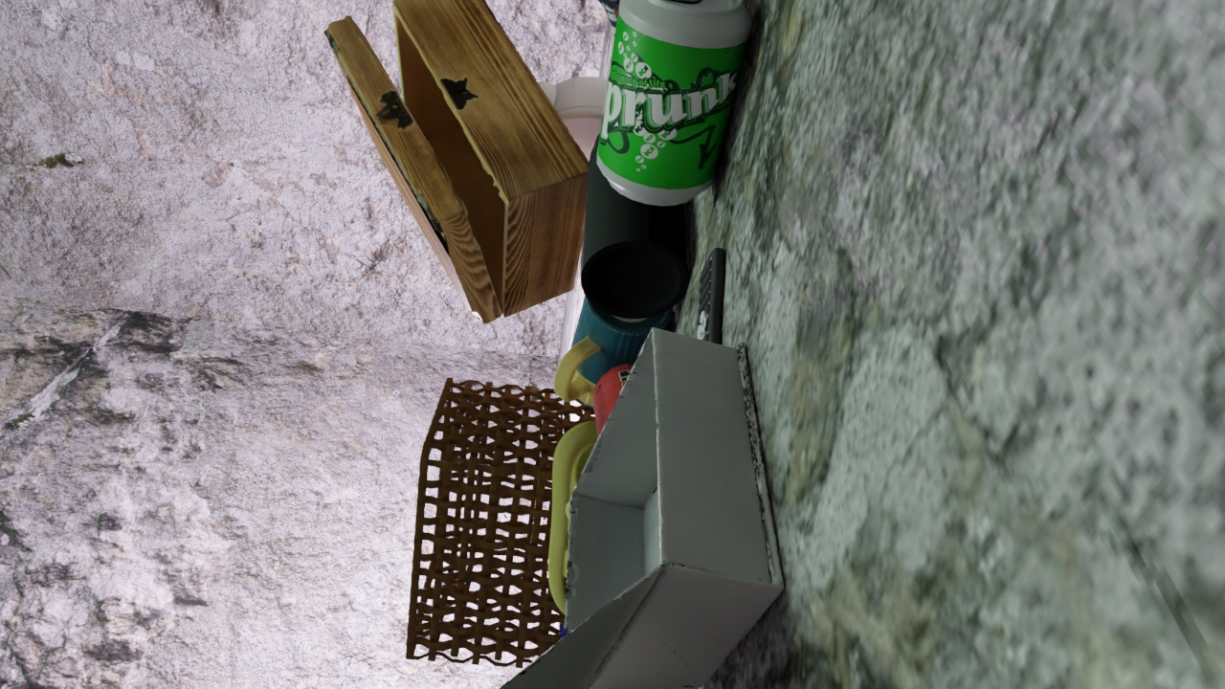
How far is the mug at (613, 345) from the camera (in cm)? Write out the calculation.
Edge pixels: (557, 393), (672, 310)
Physical span across the line of sight: about 12.7 cm
Span in the image = sqrt((672 - 557)^2 + (393 - 310)^2) = 142 px
Focal length: about 880 px
Distance from the camera = focal length * physical span / span in the image = 880 * 12.7 / 142 = 78.7 cm
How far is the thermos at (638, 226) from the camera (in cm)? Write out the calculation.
Edge pixels: (600, 138), (589, 303)
Physical span across the line of sight: about 14.4 cm
Span in the image = sqrt((600 - 589)^2 + (303 - 138)^2) = 165 px
Distance from the camera = focal length * physical span / span in the image = 880 * 14.4 / 165 = 76.8 cm
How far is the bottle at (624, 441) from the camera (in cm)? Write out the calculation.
Edge pixels: (639, 361), (639, 503)
Physical span across the line of sight: about 10.9 cm
Span in the image = 503 - 361 = 142 px
Distance from the camera = focal length * physical span / span in the image = 880 * 10.9 / 142 = 67.5 cm
